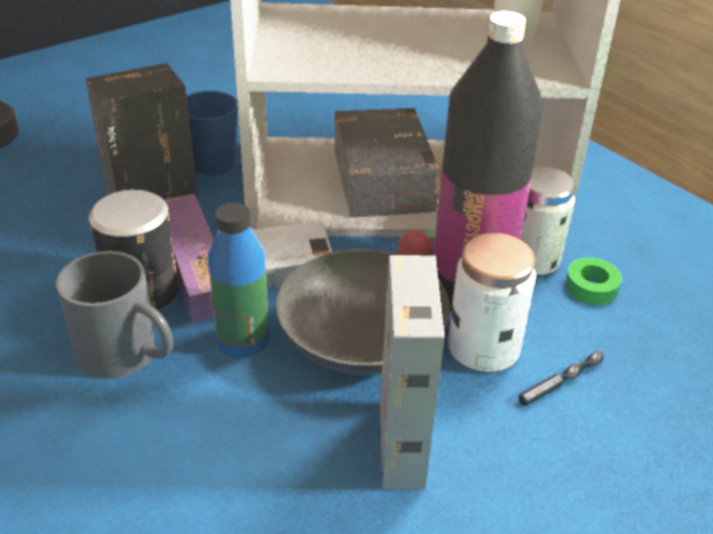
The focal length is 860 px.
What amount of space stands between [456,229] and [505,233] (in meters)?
0.05

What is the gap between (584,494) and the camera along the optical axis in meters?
0.73

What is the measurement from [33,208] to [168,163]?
0.17 metres

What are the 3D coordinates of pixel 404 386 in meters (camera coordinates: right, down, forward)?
(0.037, 0.091, 0.649)

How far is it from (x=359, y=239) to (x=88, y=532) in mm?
443

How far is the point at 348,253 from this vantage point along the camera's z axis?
90.4cm

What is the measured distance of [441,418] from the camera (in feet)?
2.60

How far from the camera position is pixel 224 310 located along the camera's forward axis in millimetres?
809

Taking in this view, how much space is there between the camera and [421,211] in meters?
1.02

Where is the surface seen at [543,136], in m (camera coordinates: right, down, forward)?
(0.238, -0.167, 1.081)

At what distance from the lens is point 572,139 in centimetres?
94.7

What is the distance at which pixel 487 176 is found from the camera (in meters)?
0.79

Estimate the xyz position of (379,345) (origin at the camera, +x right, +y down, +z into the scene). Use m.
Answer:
(0.023, 0.078, 0.857)

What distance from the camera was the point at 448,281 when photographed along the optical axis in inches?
34.80

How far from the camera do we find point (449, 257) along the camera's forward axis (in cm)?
86.5

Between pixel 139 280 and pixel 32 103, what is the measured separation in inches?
20.64
